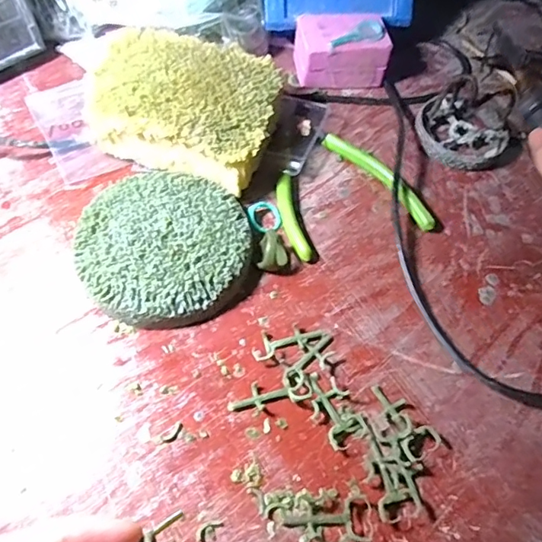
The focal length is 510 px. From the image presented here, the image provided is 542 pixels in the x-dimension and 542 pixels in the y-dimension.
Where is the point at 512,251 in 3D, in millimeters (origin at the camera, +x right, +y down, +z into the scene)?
(162, -13, 338)

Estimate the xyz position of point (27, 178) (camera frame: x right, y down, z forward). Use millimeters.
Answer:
(-166, -63, 345)

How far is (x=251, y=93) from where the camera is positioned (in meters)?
0.334

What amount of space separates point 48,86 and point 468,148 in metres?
0.326

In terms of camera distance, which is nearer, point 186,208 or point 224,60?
point 186,208

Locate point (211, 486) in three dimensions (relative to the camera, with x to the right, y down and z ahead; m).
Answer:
(-0.030, 0.107, 0.252)

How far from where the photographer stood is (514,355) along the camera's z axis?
30.0 centimetres

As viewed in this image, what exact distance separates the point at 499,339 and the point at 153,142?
0.249 metres

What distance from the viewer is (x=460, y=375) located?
29.0 cm

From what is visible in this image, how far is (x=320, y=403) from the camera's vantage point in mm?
274

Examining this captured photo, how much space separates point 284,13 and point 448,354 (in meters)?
0.289

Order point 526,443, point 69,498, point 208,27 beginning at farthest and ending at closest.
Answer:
point 208,27
point 526,443
point 69,498

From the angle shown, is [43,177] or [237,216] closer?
[237,216]

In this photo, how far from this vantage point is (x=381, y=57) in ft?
1.283

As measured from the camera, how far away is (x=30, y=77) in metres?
0.398

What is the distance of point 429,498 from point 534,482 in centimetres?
5.8

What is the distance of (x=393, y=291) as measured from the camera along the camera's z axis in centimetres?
31.7

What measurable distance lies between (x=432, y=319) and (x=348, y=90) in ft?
0.686

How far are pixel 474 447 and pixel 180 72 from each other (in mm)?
291

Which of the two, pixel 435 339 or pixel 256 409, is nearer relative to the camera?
pixel 256 409

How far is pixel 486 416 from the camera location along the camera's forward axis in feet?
0.915

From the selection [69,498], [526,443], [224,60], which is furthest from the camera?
[224,60]

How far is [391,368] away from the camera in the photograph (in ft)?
0.953
